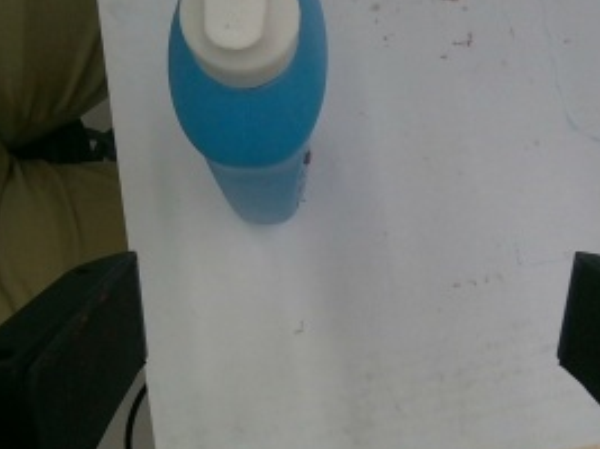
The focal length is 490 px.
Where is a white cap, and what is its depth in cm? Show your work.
Pixel: (237, 10)
Endpoints: (183, 32), (297, 32)
Apparent span = 297 − 183 = 114 px
True span ≈ 3.2 cm
Depth = focal length × true span / apparent span = 490 × 3.2 / 114 = 13.8 cm
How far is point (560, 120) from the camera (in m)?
0.331
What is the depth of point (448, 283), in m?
0.320
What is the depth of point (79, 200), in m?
0.441
